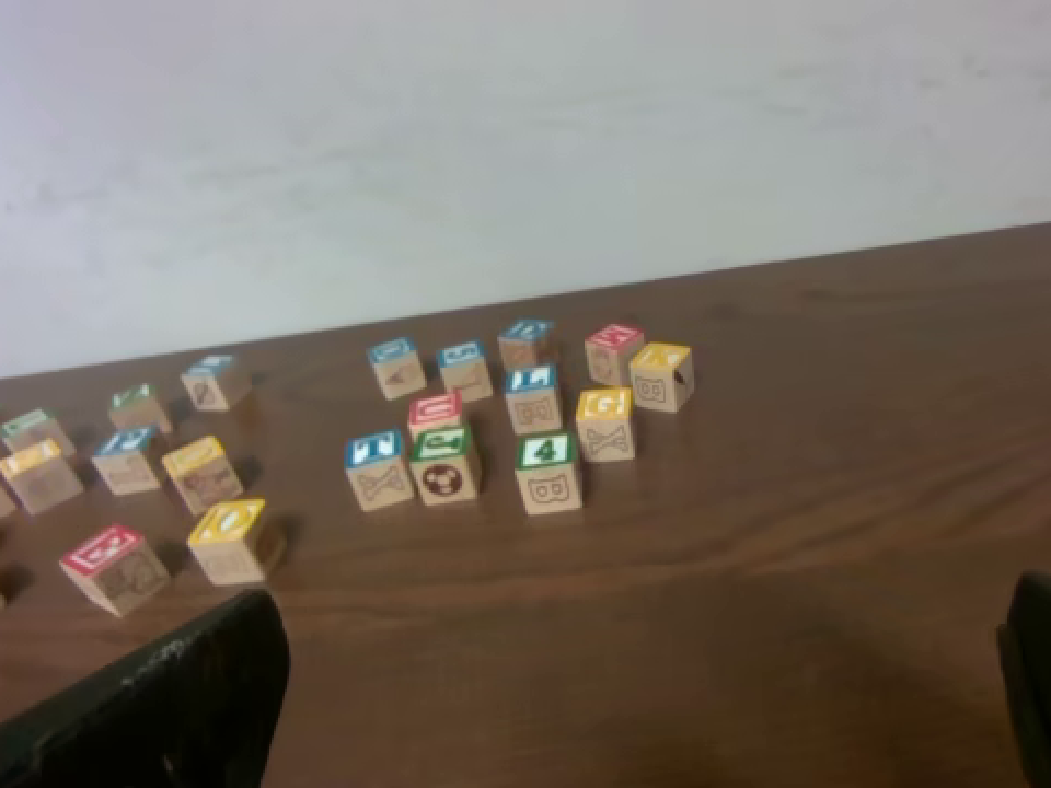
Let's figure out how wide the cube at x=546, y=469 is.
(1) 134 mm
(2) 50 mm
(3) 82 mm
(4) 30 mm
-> (4) 30 mm
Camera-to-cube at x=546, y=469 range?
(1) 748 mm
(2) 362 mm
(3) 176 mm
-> (2) 362 mm
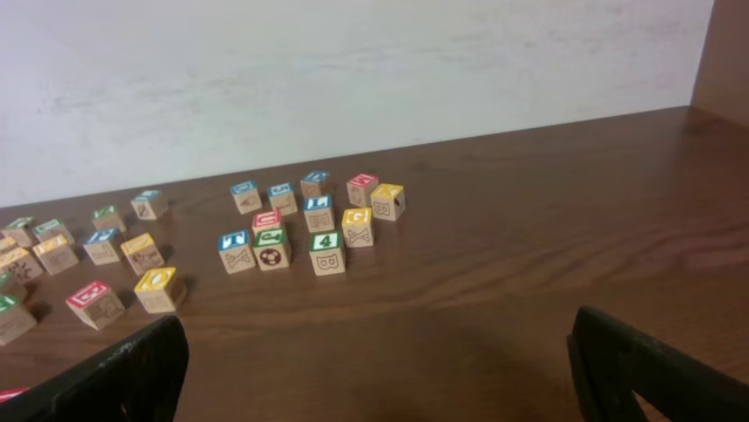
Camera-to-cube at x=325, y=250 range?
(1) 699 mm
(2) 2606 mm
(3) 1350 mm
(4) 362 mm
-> (4) 362 mm
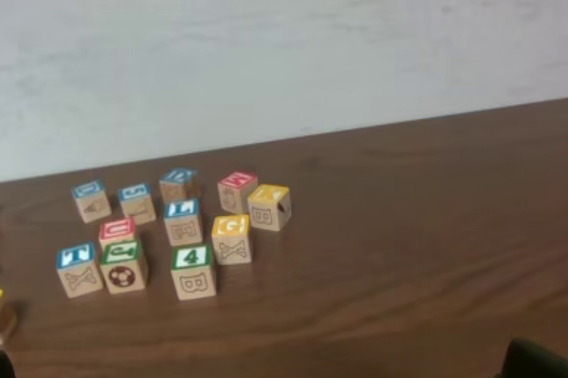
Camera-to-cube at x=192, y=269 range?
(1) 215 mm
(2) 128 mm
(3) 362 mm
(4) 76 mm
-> (3) 362 mm
